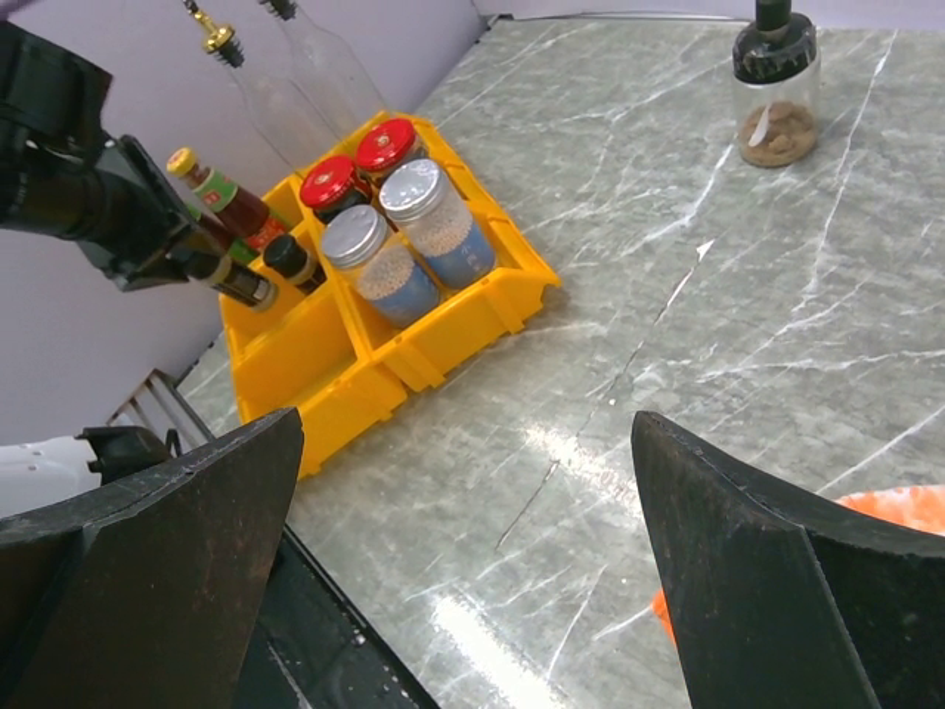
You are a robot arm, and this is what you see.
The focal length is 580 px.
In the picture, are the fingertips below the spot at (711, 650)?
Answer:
no
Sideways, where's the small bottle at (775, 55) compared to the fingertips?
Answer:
right: 224 millimeters
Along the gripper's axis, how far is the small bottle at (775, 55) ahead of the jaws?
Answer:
372 millimeters
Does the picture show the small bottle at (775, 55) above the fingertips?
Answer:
yes
